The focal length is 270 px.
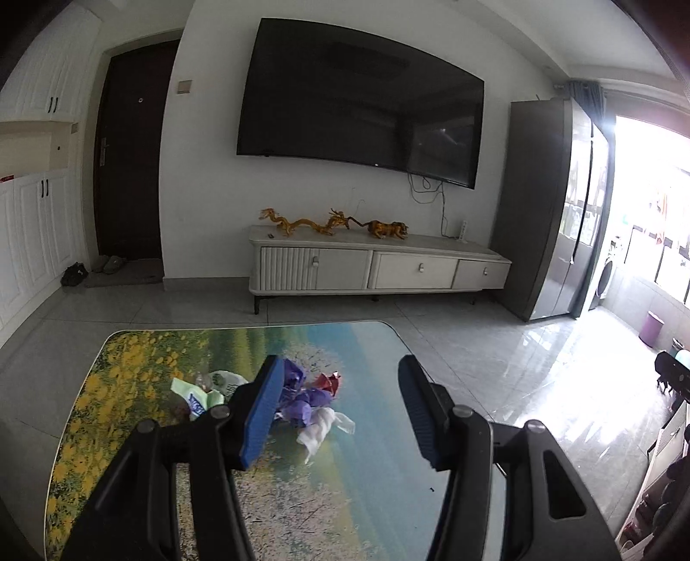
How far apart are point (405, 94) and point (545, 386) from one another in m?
1.850

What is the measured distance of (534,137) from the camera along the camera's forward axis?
135.7 centimetres

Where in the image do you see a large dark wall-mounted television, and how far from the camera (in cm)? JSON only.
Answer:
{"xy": [358, 108], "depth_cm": 123.8}

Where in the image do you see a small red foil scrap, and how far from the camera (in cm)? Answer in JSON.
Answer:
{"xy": [331, 382], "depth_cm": 34.4}

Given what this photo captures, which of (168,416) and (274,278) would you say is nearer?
(168,416)

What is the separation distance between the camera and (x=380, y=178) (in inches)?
59.98

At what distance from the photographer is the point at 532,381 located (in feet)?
3.501

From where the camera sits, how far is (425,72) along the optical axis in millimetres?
1197

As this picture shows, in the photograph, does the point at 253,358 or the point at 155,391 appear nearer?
the point at 155,391

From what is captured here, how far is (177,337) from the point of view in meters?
0.414

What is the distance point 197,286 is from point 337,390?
1.450 meters

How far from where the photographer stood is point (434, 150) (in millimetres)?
1465

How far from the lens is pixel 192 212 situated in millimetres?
1309

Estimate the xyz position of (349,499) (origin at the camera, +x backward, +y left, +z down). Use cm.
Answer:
(-21.7, -0.8, 22.1)

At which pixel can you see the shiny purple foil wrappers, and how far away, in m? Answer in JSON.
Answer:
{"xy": [308, 395], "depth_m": 0.300}

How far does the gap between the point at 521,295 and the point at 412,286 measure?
0.950 meters

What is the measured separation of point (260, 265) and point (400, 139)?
3.610ft

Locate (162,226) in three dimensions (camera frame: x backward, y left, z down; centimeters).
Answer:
(-129.8, 107.8, -38.7)

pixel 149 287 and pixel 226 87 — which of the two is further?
pixel 149 287

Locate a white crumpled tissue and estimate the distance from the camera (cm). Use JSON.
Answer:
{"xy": [321, 430], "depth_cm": 27.5}

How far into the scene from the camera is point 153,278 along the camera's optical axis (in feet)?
5.078
